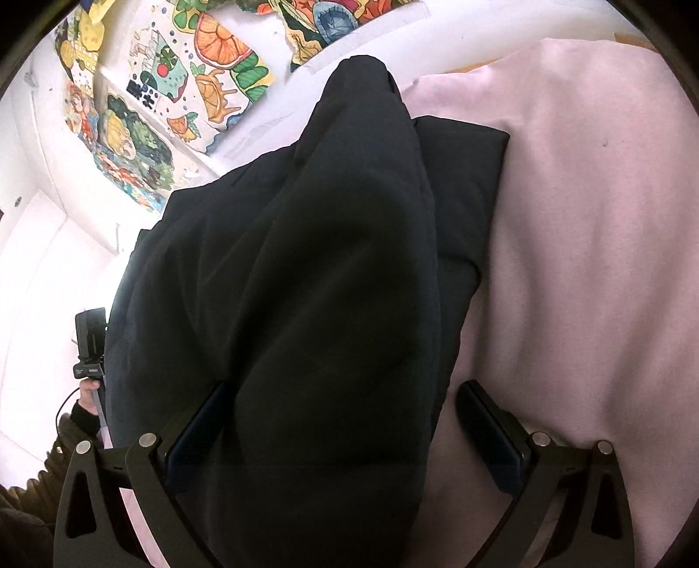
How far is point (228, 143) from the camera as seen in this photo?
389mm

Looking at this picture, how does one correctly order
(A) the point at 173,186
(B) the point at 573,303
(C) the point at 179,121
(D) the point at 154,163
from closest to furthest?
(B) the point at 573,303, (C) the point at 179,121, (D) the point at 154,163, (A) the point at 173,186

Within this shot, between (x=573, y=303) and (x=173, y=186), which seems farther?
(x=173, y=186)

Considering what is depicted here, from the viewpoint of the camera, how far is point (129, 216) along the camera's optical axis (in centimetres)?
84.0

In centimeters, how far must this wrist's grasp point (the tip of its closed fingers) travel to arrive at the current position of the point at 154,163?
70.9

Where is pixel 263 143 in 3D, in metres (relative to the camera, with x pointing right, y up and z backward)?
(-0.139, 0.268, -0.378)

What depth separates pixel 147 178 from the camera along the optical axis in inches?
21.39

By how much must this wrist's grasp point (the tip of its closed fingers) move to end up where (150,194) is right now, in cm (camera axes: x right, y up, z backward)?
(-60.4, 37.0, -48.5)

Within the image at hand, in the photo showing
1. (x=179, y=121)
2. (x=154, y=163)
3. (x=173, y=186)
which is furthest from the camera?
(x=173, y=186)

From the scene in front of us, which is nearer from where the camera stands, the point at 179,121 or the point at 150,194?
the point at 179,121

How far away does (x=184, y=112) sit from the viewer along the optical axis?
320mm

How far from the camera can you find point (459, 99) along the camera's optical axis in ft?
0.426

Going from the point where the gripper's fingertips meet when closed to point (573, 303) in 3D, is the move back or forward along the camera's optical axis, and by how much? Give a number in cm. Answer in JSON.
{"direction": "back", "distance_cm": 7.4}

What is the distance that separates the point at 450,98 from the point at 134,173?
32.76 inches

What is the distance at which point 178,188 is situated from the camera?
0.561 m

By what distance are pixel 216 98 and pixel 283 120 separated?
12.4cm

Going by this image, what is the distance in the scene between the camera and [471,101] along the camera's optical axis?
12.1 centimetres

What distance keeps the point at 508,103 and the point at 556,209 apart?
0.274 feet

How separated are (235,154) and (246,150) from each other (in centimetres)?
3.4

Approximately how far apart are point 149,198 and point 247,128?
546mm

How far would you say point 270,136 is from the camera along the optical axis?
1.188ft

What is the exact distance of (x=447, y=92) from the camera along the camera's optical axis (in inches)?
5.53

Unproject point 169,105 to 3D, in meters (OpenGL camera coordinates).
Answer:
(-0.323, 0.362, -0.307)

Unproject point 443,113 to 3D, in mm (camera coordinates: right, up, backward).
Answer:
(65, 126, -138)

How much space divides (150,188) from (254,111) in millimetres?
519
